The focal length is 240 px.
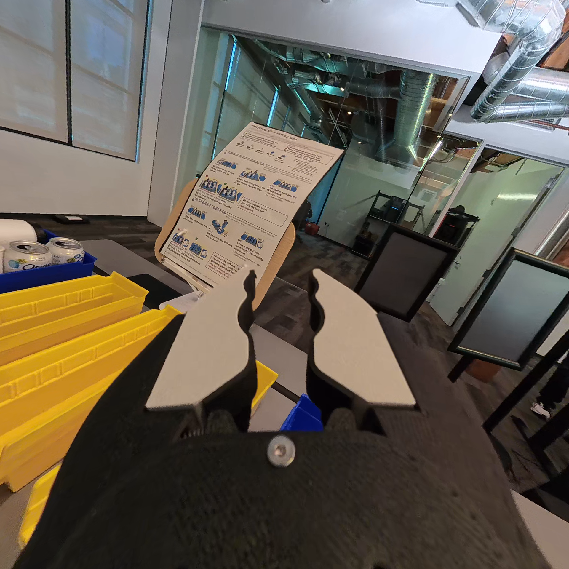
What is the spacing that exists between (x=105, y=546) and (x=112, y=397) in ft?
0.110

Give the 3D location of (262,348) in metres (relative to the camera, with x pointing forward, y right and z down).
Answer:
(0.631, -0.059, 0.170)

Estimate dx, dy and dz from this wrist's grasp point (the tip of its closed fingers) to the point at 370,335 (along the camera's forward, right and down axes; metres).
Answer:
(-0.061, 0.032, 0.024)

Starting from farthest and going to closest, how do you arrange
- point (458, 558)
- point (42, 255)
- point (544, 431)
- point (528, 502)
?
point (544, 431) > point (528, 502) > point (42, 255) > point (458, 558)

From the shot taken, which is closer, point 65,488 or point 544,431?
point 65,488

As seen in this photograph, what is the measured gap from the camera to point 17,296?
0.390m

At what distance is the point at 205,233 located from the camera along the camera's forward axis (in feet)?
1.865

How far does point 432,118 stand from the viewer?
4153 millimetres

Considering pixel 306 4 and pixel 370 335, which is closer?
pixel 370 335

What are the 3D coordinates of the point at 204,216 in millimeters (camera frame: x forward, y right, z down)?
(578, -195, -165)

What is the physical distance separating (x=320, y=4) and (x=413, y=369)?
3.463m

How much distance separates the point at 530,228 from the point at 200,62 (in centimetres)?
463.2

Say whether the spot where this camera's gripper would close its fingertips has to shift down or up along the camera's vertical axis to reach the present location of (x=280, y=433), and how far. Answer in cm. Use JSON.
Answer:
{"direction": "down", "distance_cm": 4.0}

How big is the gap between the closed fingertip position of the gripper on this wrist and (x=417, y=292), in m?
0.881

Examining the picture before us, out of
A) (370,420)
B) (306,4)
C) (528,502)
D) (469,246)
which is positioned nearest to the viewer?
(370,420)

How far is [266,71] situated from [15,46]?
143.11 inches

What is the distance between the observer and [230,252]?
0.538 meters

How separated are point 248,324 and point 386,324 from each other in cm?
5.5

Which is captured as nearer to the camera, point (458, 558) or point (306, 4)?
point (458, 558)

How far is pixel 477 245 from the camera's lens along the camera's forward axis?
3796 millimetres

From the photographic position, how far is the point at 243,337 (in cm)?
8.3

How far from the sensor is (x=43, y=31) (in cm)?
199.9

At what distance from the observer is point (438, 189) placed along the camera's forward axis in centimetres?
341.6

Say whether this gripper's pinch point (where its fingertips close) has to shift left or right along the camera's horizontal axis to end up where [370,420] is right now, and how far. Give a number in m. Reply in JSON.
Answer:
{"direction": "right", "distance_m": 0.024}

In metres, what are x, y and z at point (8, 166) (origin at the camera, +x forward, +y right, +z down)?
(2.118, -2.446, -1.045)

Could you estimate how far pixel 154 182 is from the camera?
3.340 meters

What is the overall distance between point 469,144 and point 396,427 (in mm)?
4414
